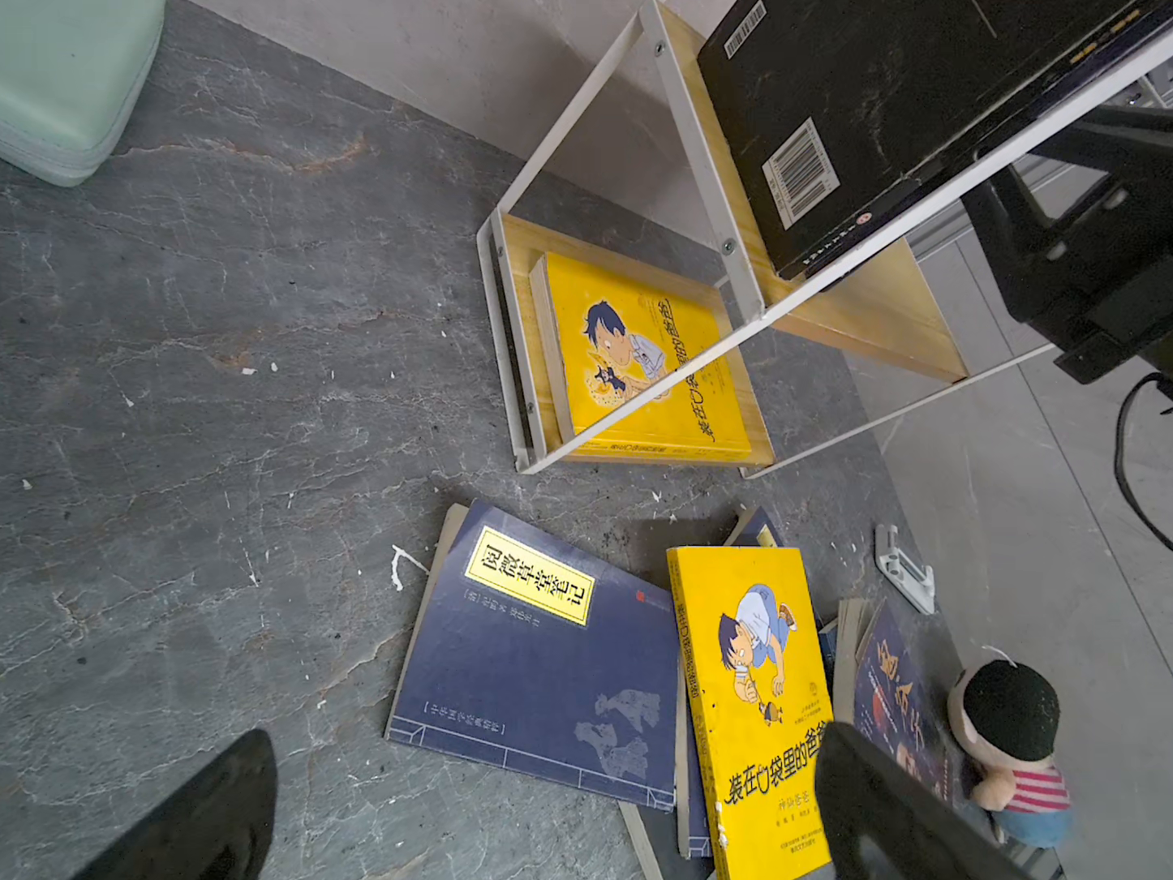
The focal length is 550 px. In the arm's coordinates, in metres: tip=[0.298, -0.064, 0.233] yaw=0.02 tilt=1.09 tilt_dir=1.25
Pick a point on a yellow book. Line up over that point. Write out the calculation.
Yellow book: at (741, 590)
Going straight down, the gripper lands at: (287, 785)
Error right in the picture: about 0.302 m
Error up in the picture: about 0.123 m
Picture right, in the arm's axes = (cos(yaw), sin(yaw)) = (cos(0.02), sin(0.02)) = (1.000, 0.020)
Picture up, in the arm's axes = (-sin(yaw), cos(yaw)) = (-0.020, 1.000)
Move = error right * picture right + error up * picture up = 0.302 * (1.000, 0.020) + 0.123 * (-0.020, 1.000) = (0.300, 0.129) m
Target = tip + move = (0.298, -0.064) + (0.300, 0.129) = (0.598, 0.065) m
Length of the move = sqrt(0.300^2 + 0.129^2) = 0.327 m
Lined up before the move (within 0.02 m)? 0.327 >= 0.02, so no
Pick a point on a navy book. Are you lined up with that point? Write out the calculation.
Navy book: at (542, 665)
Going straight down, the gripper lands at: (287, 785)
Error right in the picture: about 0.130 m
Error up in the picture: about 0.059 m
Picture right, in the arm's axes = (cos(yaw), sin(yaw)) = (cos(0.02), sin(0.02)) = (1.000, 0.020)
Picture up, in the arm's axes = (-sin(yaw), cos(yaw)) = (-0.020, 1.000)
Move = error right * picture right + error up * picture up = 0.130 * (1.000, 0.020) + 0.059 * (-0.020, 1.000) = (0.129, 0.062) m
Target = tip + move = (0.298, -0.064) + (0.129, 0.062) = (0.427, -0.002) m
Length of the move = sqrt(0.129^2 + 0.062^2) = 0.143 m
Lined up (within 0.02 m)? 0.143 >= 0.02, so no
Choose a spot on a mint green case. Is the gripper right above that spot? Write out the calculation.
Mint green case: at (23, 66)
Going straight down, the gripper lands at: (287, 785)
Error right in the picture: about -0.189 m
Error up in the picture: about 0.278 m
Picture right, in the arm's axes = (cos(yaw), sin(yaw)) = (cos(0.02), sin(0.02)) = (1.000, 0.020)
Picture up, in the arm's axes = (-sin(yaw), cos(yaw)) = (-0.020, 1.000)
Move = error right * picture right + error up * picture up = -0.189 * (1.000, 0.020) + 0.278 * (-0.020, 1.000) = (-0.195, 0.274) m
Target = tip + move = (0.298, -0.064) + (-0.195, 0.274) = (0.103, 0.210) m
Length of the move = sqrt((-0.195)^2 + 0.274^2) = 0.336 m
Lined up (within 0.02 m)? 0.336 >= 0.02, so no
